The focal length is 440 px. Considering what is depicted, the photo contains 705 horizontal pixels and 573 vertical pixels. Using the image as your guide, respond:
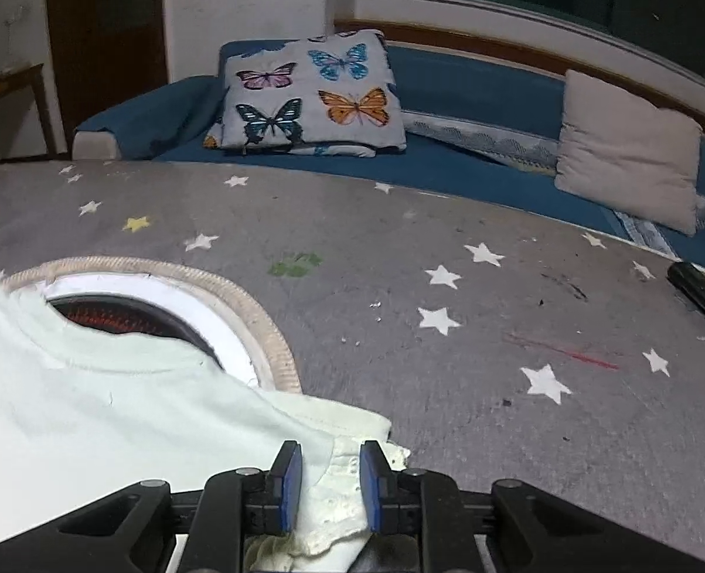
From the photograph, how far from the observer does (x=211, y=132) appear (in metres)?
1.468

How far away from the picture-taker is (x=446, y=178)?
133.0cm

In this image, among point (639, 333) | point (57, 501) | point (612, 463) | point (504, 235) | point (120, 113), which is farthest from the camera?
point (120, 113)

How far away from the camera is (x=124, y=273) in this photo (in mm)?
283

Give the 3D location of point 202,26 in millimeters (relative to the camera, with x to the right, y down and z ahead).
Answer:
(-659, -1234, 1688)

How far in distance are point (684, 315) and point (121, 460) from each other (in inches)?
15.89

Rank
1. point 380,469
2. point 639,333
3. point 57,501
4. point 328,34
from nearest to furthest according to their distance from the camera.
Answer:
point 380,469 < point 57,501 < point 639,333 < point 328,34

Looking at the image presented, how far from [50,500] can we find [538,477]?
8.66 inches

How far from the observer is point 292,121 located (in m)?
1.362

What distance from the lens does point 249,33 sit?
1.687 metres

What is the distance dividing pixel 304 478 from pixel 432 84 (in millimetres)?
1648

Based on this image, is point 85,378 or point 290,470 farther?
point 85,378

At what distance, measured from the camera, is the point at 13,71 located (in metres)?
1.793

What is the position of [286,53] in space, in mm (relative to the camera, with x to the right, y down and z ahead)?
(-224, -862, 1435)

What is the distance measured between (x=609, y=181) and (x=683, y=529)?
1481mm

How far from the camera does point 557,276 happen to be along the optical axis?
30.9 centimetres

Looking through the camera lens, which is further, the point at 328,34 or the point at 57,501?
the point at 328,34

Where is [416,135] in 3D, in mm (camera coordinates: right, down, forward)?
(250, -591, 1621)

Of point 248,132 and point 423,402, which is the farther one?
point 248,132

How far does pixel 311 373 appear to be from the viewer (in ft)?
0.708

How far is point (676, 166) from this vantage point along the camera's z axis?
1248mm

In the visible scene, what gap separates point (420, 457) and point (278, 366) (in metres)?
0.086

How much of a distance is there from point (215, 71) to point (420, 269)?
6.388 ft
